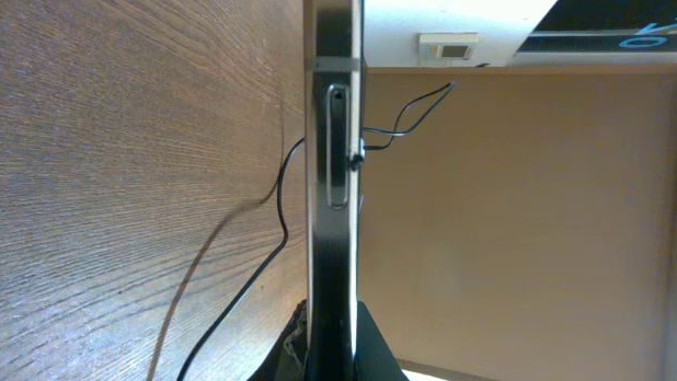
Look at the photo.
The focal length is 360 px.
Between the surface at (333, 269) and the surface at (444, 217), the one more in the foreground is the surface at (333, 269).
Of the two, the surface at (670, 170) and the surface at (73, 318), the farther is the surface at (670, 170).
The camera sees the surface at (15, 249) at a depth of 0.14m.
The distance between the camera and the surface at (434, 91) comes out to 0.92m.
The camera sees the surface at (425, 354) at a depth of 0.93m.
The distance of the surface at (73, 318) from the surface at (444, 217) is about 0.85m.
The segment joining the surface at (434, 91) and the surface at (670, 170) has a length of 0.56m.
